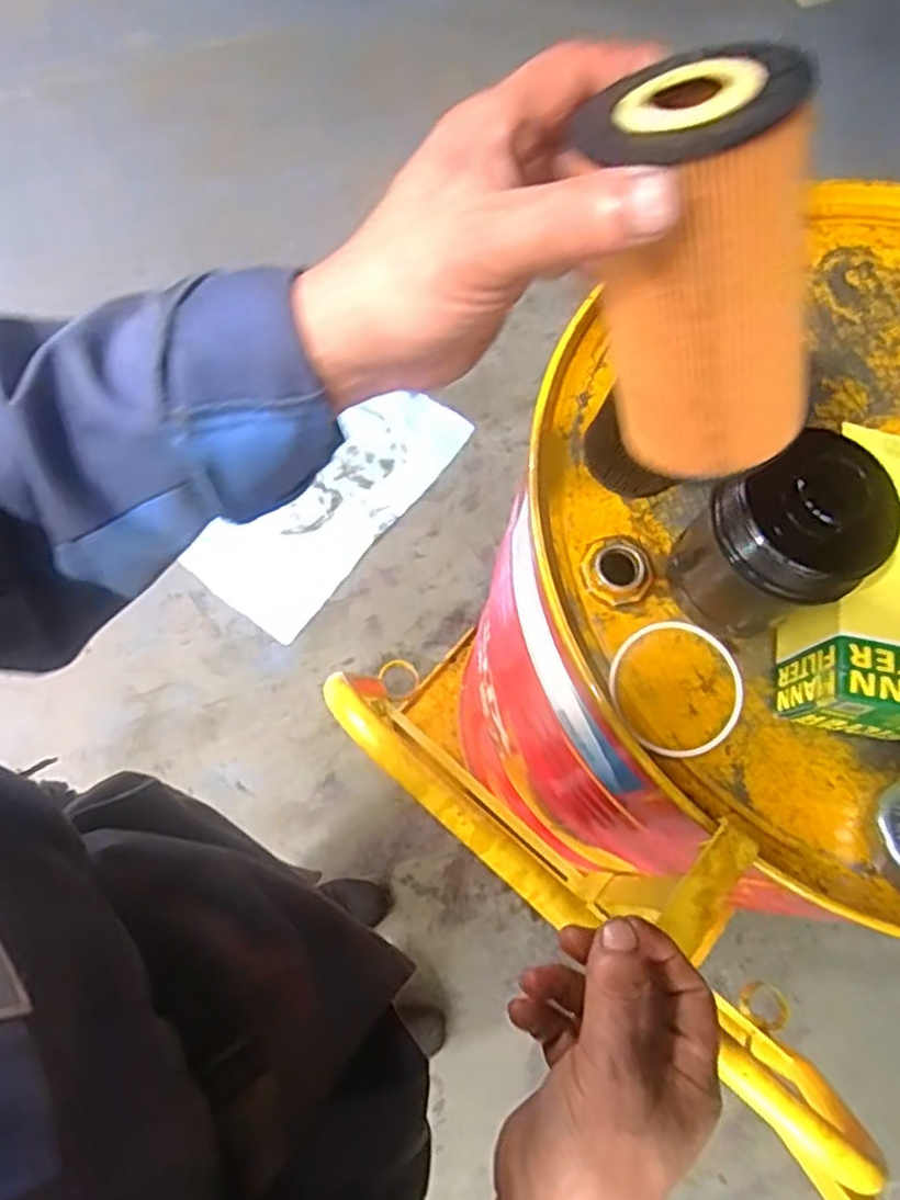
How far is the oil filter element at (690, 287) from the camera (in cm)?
26.4
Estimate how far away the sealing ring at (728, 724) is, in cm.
49.2
